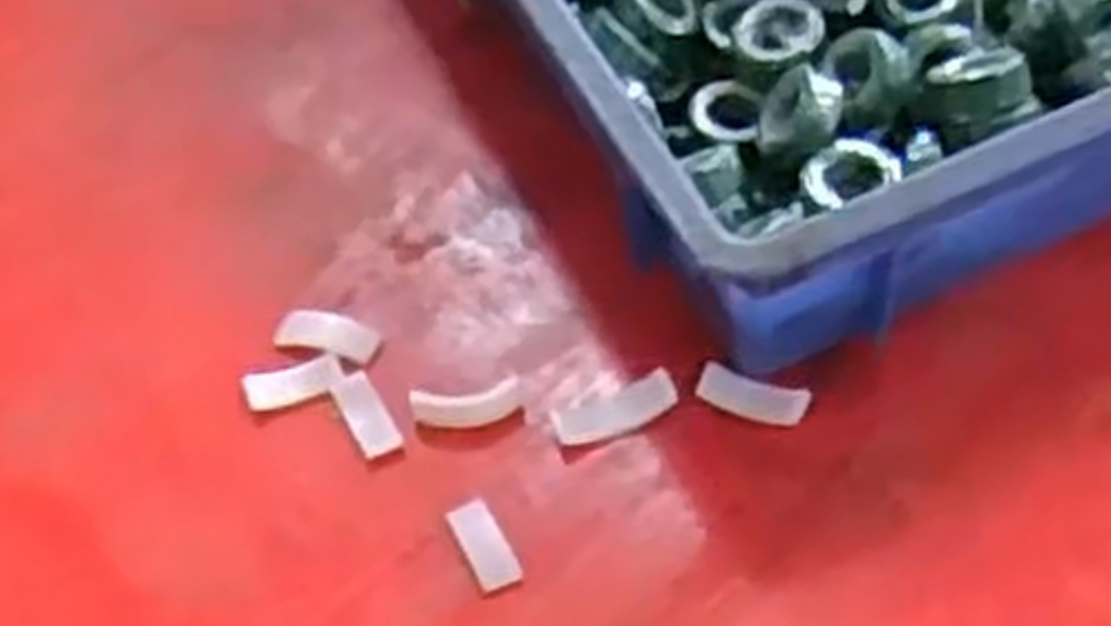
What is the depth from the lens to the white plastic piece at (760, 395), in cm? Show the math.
Edges: (696, 382), (806, 414)
Real size across the line of sight ~ 3.6 cm
Apparent size = sqrt((806 - 696)**2 + (414 - 382)**2) = 115 px
Focal length ~ 1670 px
Distance from the camera = focal length * real size / apparent size = 1670 * 3.6 / 115 = 52.3 cm
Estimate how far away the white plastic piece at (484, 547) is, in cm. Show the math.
Edges: (460, 504), (507, 590)
Real size across the line of sight ~ 2.9 cm
Apparent size = sqrt((507 - 460)**2 + (590 - 504)**2) = 98 px
Distance from the camera = focal length * real size / apparent size = 1670 * 2.9 / 98 = 49.4 cm
